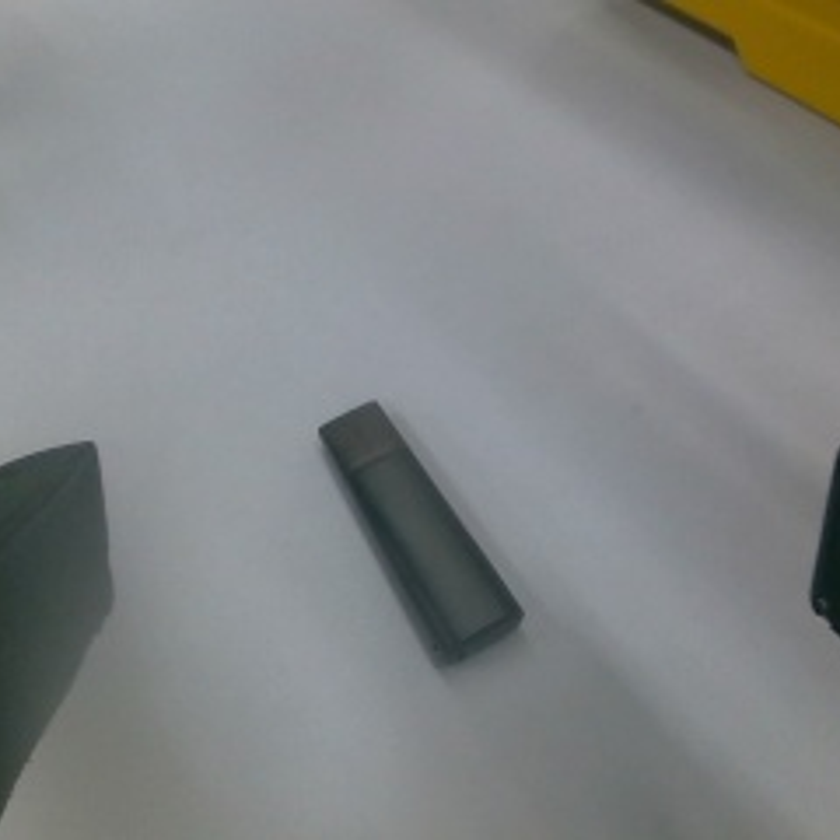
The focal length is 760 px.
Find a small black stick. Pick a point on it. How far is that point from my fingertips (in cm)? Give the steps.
Where the fingertips would meet: at (451, 463), depth ≈ 11.2 cm
Small black stick: at (421, 530), depth ≈ 15.9 cm
Forward = object depth − fingertip depth = 15.9 − 11.2 = 4.7 cm
Right of the fingertips ≈ -0.2 cm
Down from the fingertips ≈ 1.7 cm
Total distance = √(forward² + right² + down²) = √(4.7² + (-0.2)² + 1.7²) = 5.0 cm
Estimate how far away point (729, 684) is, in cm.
14.1
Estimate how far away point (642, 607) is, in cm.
15.1
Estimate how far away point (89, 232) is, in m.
0.236
